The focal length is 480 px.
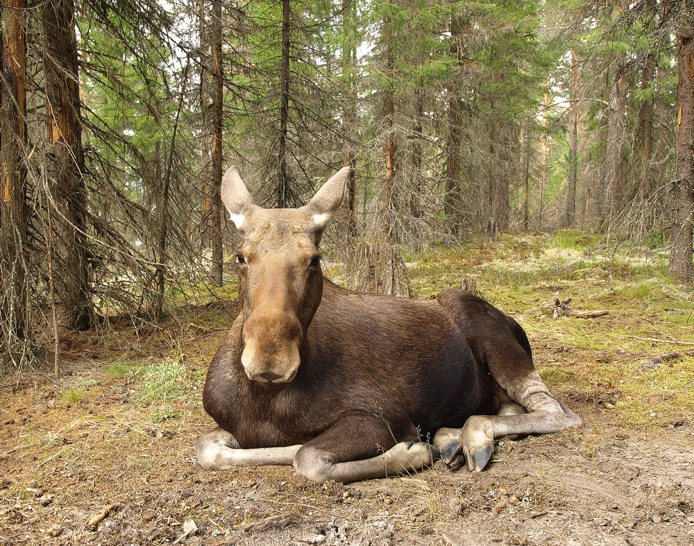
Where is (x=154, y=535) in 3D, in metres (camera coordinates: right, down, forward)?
(-1.12, 1.52, 2.80)

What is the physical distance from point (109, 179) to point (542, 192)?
125 feet

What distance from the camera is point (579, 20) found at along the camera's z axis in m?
10.6

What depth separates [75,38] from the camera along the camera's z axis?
714 centimetres

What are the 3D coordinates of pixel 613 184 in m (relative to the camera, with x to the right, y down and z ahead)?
(10.38, -3.44, 18.86)

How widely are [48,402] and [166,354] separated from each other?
1863 mm

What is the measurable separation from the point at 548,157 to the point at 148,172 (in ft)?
125

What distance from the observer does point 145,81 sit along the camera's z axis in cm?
732

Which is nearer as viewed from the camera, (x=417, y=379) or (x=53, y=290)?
(x=417, y=379)

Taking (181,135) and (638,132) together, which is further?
(638,132)

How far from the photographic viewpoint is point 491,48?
1767 cm

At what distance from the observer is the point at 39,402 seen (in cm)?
525

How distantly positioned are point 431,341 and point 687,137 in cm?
837

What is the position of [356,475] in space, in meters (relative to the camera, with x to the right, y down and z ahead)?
(0.07, 1.46, 3.48)

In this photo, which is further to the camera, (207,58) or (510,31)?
(510,31)

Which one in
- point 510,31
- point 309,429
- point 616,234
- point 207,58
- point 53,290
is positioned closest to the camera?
point 309,429

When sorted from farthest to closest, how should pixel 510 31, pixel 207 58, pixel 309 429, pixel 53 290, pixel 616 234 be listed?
pixel 510 31 > pixel 616 234 > pixel 207 58 > pixel 53 290 > pixel 309 429

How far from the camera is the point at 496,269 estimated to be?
13570 millimetres

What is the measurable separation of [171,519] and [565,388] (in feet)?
13.9

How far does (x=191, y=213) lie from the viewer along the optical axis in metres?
8.54

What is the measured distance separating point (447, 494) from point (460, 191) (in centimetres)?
1707

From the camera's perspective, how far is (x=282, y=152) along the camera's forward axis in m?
10.3

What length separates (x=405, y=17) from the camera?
42.0ft
